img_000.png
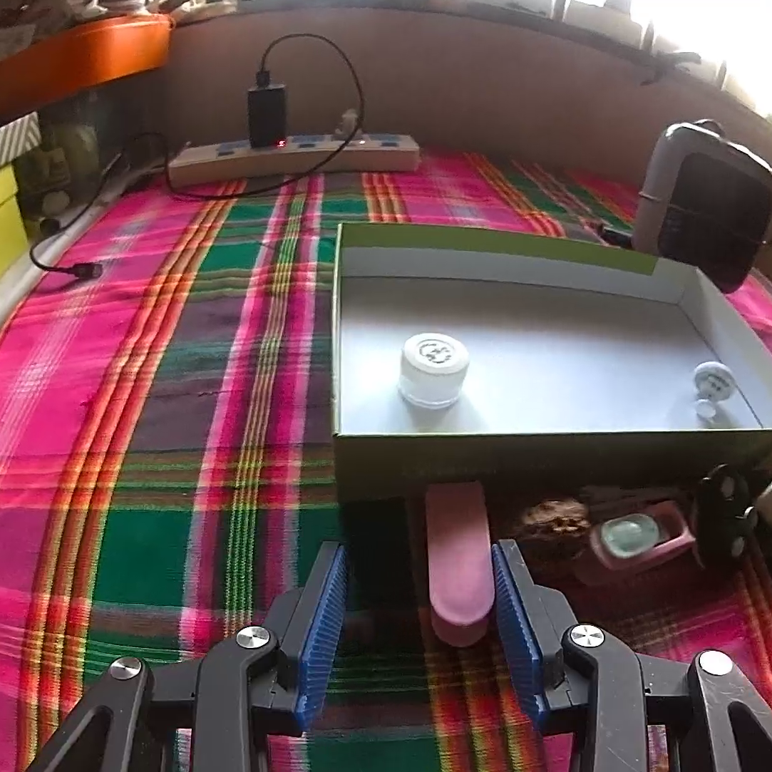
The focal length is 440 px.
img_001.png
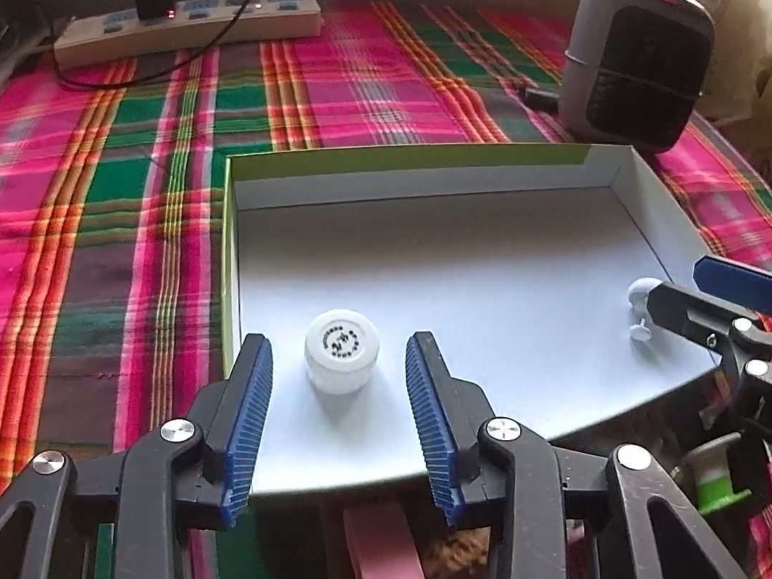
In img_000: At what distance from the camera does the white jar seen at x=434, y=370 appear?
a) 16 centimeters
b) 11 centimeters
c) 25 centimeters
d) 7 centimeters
a)
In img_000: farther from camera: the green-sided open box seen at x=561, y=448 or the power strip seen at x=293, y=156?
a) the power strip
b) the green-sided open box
a)
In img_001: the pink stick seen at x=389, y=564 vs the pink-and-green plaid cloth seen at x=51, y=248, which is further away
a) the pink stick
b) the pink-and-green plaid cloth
b)
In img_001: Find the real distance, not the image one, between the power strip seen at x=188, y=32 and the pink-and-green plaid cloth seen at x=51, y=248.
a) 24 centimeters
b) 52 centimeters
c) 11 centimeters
a)
